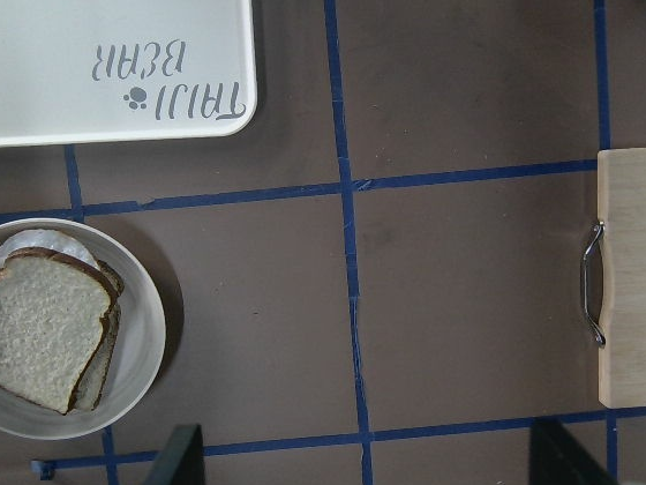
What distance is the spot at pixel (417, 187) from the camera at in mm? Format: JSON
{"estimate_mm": 483}

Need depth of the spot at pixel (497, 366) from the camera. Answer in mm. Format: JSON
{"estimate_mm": 502}

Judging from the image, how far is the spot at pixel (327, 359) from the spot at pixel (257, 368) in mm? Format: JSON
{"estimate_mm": 65}

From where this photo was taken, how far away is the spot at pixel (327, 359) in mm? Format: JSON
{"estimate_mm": 500}

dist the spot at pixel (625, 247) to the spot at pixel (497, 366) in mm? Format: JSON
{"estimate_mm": 156}

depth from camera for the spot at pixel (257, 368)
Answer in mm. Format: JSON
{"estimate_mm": 500}

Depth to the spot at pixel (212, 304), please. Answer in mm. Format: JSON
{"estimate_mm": 494}

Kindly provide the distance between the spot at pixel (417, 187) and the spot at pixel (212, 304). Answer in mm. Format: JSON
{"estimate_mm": 214}

